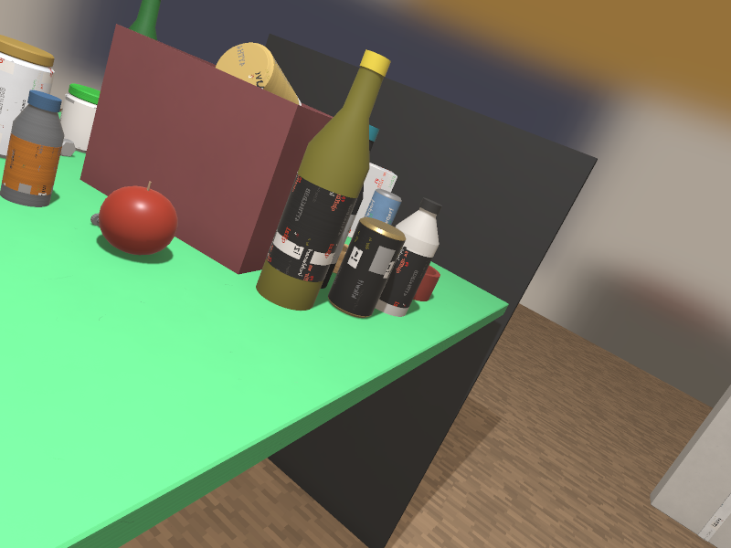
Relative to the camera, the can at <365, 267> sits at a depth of six hundred six millimetres.
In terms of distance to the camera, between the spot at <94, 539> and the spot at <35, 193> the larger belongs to the spot at <35, 193>.
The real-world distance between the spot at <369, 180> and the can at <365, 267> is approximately four hundred thirty-one millimetres.
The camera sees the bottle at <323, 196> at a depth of five hundred thirty millimetres.
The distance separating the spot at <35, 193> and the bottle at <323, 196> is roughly three hundred twenty-eight millimetres.
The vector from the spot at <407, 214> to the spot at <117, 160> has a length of seven hundred fourteen millimetres.
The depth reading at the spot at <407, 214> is one thousand two hundred fifteen millimetres.
